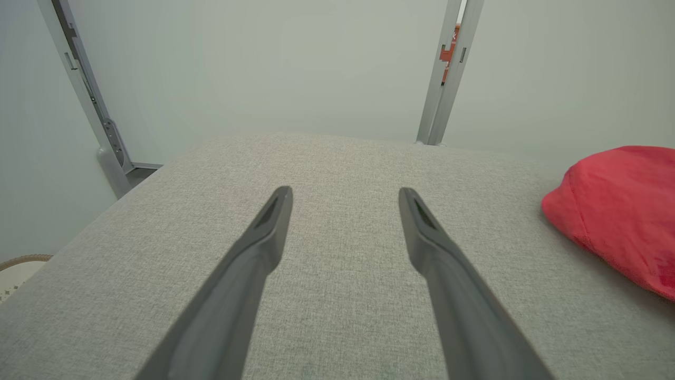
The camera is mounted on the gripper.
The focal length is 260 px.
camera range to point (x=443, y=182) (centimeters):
33.5
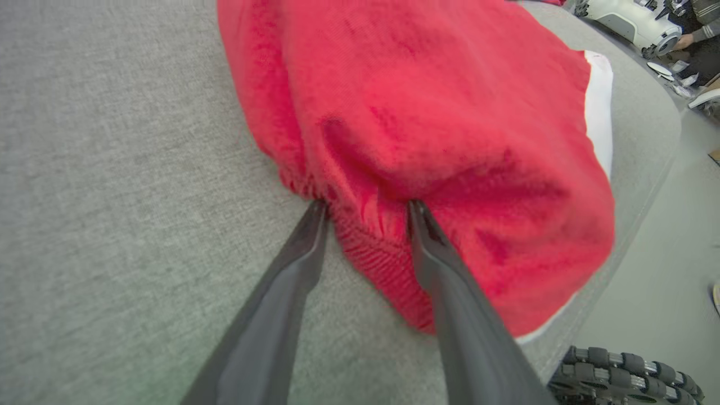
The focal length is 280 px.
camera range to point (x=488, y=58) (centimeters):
16.5
